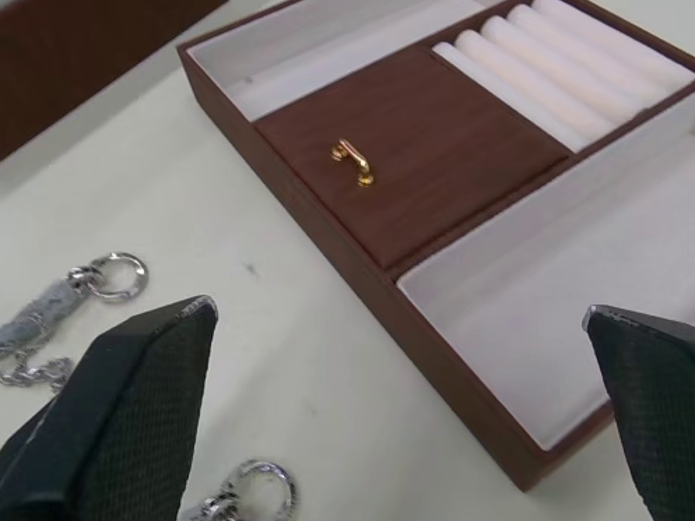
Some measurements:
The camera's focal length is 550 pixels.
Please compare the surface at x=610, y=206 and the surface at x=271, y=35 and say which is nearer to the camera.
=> surface at x=610, y=206
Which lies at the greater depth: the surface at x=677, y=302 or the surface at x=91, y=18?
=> surface at x=91, y=18
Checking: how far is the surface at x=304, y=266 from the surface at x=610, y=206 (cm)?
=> 11.7
